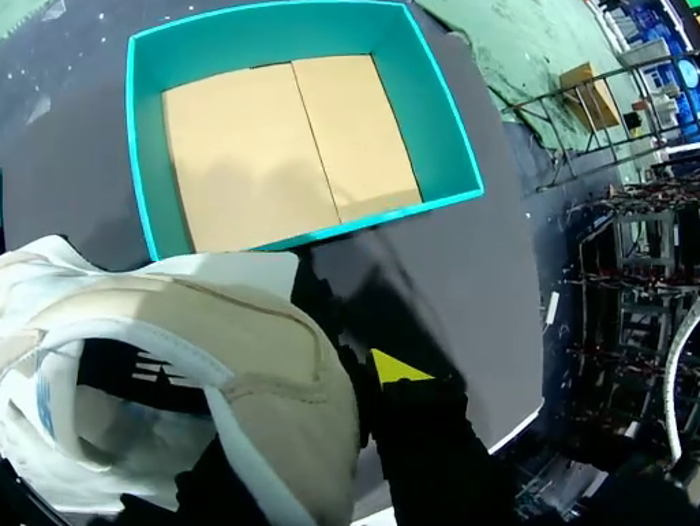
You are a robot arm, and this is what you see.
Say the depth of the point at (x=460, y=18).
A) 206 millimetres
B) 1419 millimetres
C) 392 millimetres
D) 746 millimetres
B
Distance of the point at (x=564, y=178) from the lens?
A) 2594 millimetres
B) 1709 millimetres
B
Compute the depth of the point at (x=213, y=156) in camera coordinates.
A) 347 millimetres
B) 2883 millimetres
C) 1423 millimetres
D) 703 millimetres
A
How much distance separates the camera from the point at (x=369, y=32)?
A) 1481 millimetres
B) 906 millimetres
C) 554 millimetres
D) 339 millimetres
D
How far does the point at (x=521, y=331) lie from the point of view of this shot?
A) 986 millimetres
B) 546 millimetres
B
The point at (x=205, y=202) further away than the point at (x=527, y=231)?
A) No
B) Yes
A
